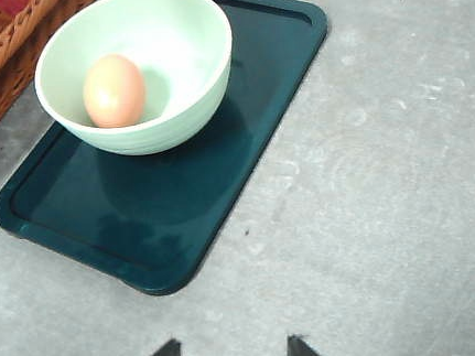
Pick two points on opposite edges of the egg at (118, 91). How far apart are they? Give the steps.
Actual span ≈ 4.3 cm
Opposite edges: (83, 91), (146, 91)
Span in pixels = 146 - 83 = 63 px
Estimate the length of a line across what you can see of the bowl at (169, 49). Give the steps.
Actual span ≈ 12.7 cm
Opposite edges: (35, 70), (229, 70)
Span in pixels = 229 - 35 = 194 px
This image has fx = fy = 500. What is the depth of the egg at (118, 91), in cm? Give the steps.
Distance = focal length × actual span / span in pixels = 500 × 4.3 / 63 = 34.1 cm
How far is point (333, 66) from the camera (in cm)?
37.9
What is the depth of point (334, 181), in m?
0.332
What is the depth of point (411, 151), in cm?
33.3
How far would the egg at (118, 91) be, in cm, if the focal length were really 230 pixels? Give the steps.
Distance = focal length × actual span / span in pixels = 230 × 4.3 / 63 = 15.7 cm
